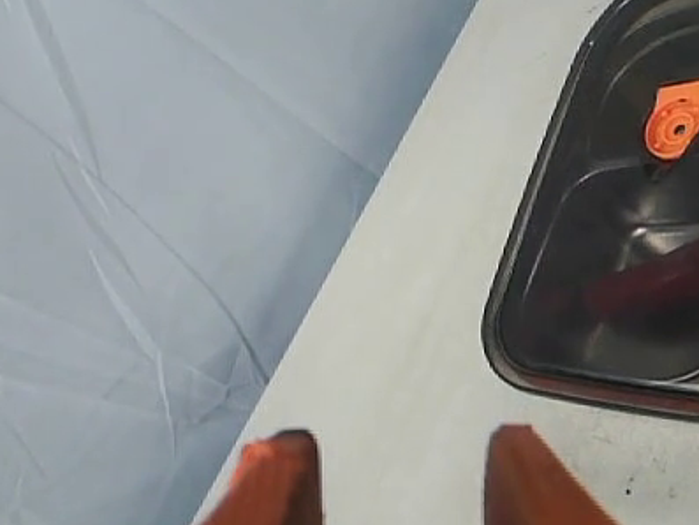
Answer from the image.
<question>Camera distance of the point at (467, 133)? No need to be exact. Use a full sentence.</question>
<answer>From the lens, the point at (467, 133) is about 27 inches away.</answer>
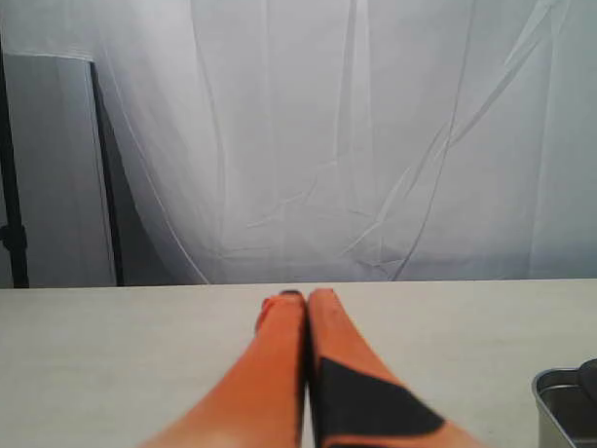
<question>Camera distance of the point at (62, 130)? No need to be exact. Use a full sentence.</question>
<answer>From the lens, the point at (62, 130) is about 29 inches away.</answer>
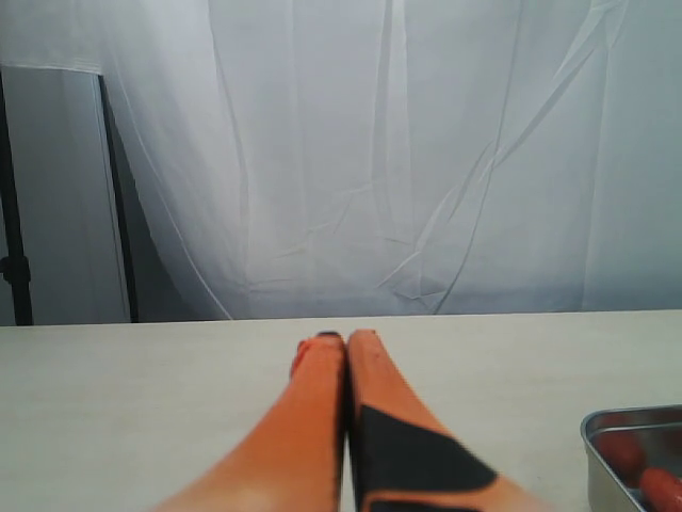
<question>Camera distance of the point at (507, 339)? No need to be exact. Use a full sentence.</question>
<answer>From the lens, the point at (507, 339) is about 26 inches away.</answer>
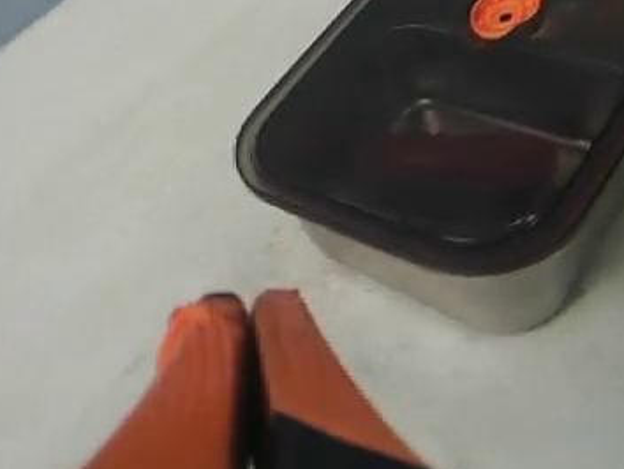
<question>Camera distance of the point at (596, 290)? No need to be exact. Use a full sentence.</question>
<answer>From the lens, the point at (596, 290) is about 15 inches away.</answer>
